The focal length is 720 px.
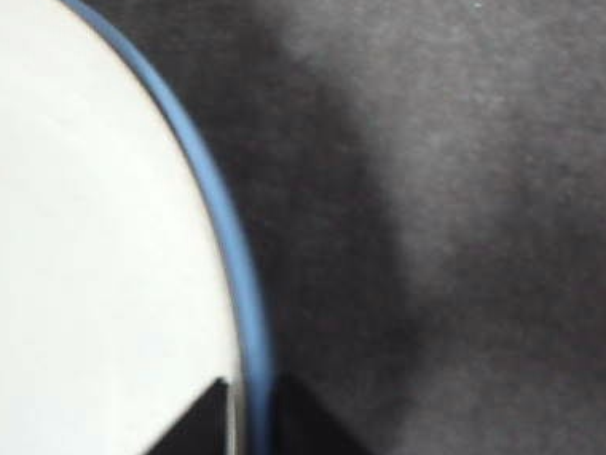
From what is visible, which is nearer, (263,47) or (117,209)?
(117,209)

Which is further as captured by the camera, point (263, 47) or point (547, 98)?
point (263, 47)

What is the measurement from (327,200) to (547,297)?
0.05m

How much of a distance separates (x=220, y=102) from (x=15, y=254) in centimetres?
5.9

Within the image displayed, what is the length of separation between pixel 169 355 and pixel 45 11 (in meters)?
0.07

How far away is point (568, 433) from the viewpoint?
0.14 m

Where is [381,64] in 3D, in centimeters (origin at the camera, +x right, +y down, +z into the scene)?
(1.7, -3.5, 15.7)

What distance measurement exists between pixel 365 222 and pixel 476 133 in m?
0.03

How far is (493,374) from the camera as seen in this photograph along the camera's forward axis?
14.1 cm

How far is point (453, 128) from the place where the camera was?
0.491 feet

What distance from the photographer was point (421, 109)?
0.501ft

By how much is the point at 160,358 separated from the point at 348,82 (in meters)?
0.07

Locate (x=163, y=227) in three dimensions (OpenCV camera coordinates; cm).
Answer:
(-2.8, 0.0, 14.1)

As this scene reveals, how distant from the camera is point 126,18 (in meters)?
0.18

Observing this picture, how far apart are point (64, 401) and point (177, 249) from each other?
0.142 ft

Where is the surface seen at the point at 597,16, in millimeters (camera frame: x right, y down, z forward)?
(56, -40, 143)

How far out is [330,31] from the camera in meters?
0.16

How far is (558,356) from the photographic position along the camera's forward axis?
0.451 feet

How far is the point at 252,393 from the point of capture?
11.8 cm

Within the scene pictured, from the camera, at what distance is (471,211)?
0.480 feet
